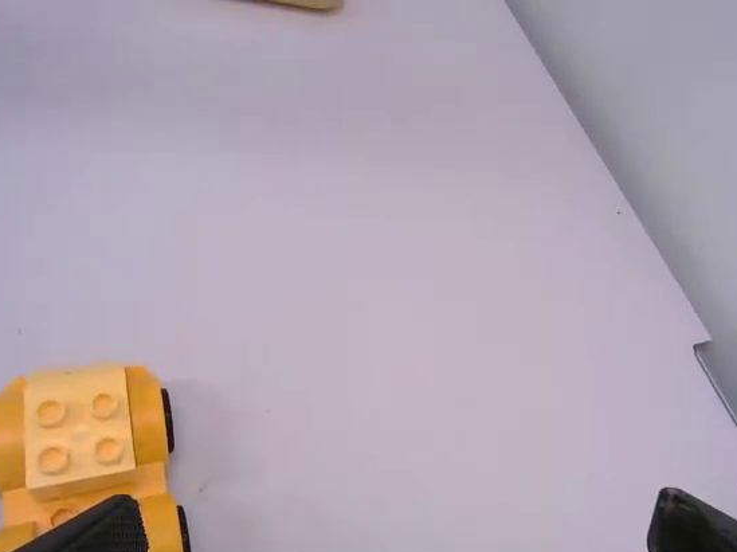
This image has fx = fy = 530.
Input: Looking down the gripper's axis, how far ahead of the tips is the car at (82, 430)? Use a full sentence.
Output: Along where the gripper points, the separation between its tips and the car at (82, 430) is 2.9 in.
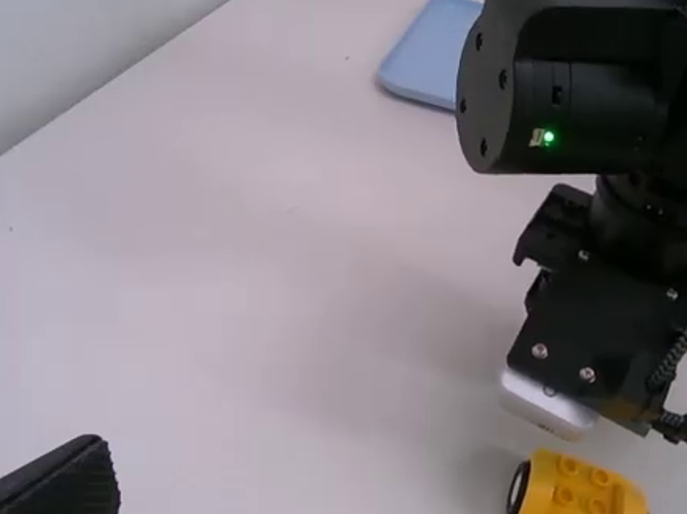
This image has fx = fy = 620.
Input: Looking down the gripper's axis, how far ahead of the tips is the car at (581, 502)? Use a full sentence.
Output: Along where the gripper points, the separation between its tips and the car at (581, 502) is 5.3 in.
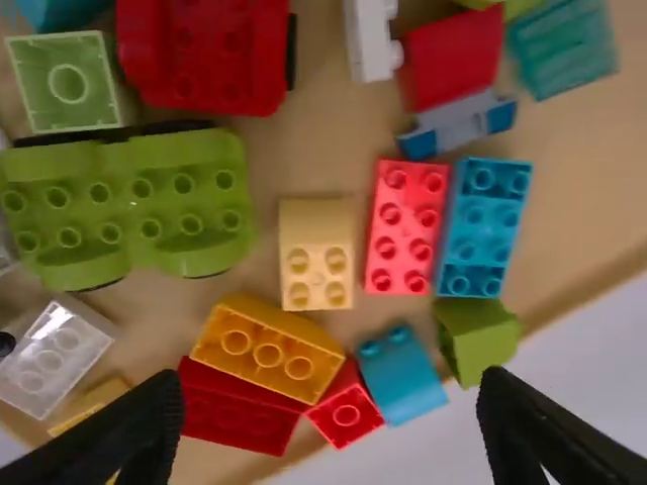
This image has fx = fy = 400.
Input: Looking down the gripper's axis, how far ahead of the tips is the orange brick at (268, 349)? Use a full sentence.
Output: Along where the gripper points, the separation between its tips and the orange brick at (268, 349) is 3.1 in.
